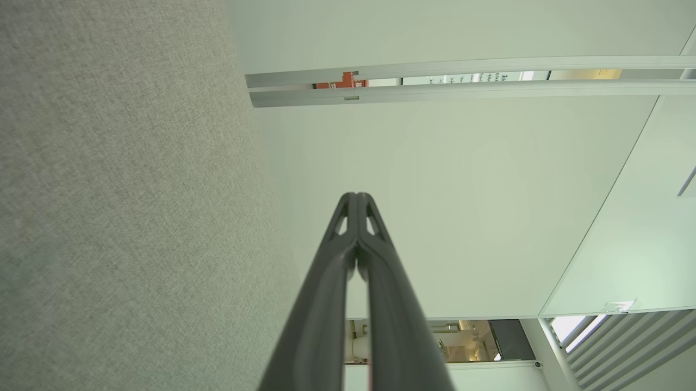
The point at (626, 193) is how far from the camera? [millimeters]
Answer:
~705 millimeters
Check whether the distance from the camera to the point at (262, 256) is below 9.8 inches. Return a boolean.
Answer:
False
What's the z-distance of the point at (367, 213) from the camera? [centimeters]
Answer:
~9.4 centimeters
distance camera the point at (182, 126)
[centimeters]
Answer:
~20.5 centimeters
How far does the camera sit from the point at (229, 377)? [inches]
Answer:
~10.1 inches
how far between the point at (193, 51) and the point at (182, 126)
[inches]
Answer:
~2.7 inches
